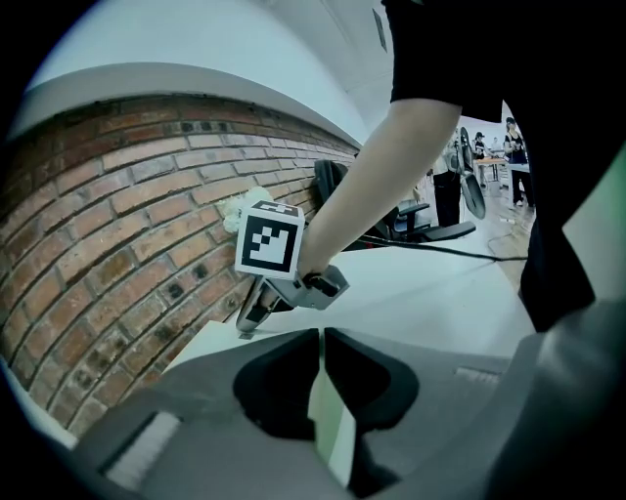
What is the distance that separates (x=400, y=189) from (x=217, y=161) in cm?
50.5

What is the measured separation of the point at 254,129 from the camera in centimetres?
48.0

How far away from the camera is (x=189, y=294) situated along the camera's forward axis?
285mm

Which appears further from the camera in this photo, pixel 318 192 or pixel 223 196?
pixel 318 192

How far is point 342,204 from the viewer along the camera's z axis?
0.145m

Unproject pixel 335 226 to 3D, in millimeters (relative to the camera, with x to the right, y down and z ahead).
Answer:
(20, -30, 154)

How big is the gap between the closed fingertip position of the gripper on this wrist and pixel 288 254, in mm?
73

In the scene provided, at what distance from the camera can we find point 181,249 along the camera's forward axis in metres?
0.282

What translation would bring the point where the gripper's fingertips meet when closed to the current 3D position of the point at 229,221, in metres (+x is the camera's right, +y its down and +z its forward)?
(-0.207, -0.130, 0.197)

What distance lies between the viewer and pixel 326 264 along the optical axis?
0.603 feet

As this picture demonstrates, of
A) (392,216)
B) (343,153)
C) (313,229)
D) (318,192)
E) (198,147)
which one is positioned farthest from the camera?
(343,153)

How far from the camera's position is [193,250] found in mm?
306

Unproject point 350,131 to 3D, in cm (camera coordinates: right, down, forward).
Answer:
(36.7, -132.9, 130.0)

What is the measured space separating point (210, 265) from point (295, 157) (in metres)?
0.678

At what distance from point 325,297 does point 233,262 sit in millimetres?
323

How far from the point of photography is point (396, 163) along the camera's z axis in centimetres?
11.5

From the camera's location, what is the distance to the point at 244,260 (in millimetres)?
138

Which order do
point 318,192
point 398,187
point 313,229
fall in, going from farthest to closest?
point 318,192, point 313,229, point 398,187

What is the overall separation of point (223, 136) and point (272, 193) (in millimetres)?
276

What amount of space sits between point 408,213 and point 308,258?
116.7 centimetres

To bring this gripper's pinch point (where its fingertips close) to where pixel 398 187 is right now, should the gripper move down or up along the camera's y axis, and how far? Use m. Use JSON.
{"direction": "up", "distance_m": 0.120}

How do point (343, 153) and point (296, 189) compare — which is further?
point (343, 153)

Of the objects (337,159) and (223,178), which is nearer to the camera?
(223,178)

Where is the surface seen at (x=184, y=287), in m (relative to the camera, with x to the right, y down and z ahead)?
(-0.312, 0.078, 0.278)

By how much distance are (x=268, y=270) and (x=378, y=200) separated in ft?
0.424

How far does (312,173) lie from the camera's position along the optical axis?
830mm

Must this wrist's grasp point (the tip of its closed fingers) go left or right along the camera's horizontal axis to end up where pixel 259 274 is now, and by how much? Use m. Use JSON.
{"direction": "left", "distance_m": 0.066}
